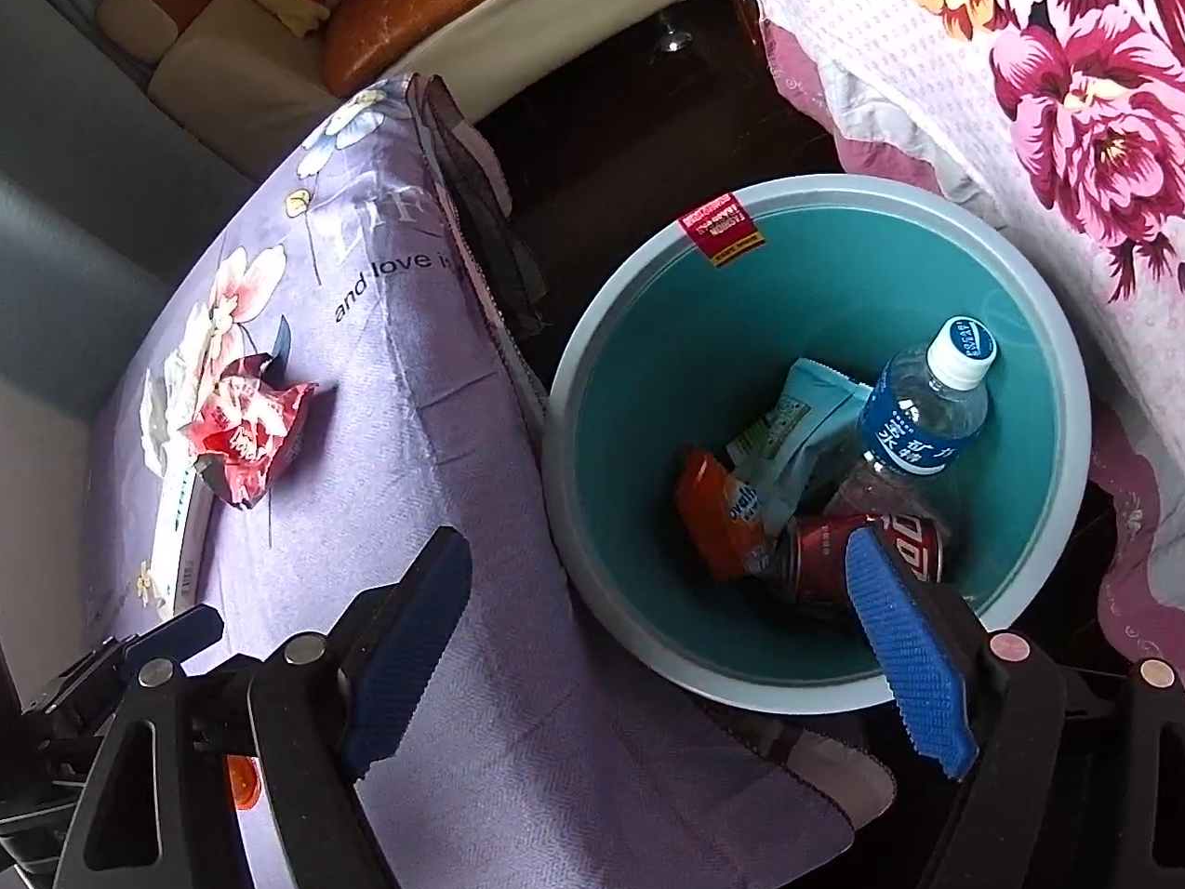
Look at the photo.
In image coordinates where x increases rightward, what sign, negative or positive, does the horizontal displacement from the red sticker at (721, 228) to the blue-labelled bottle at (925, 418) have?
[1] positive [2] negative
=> 1
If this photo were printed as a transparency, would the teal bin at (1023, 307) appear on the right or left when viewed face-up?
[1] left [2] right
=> 2
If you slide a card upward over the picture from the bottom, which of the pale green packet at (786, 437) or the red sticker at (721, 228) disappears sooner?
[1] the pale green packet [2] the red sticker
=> 1
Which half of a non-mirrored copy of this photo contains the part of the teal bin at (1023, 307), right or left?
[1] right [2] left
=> 1
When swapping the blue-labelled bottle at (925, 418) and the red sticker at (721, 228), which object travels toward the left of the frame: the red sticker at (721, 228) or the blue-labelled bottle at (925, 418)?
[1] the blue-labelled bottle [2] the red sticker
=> 1
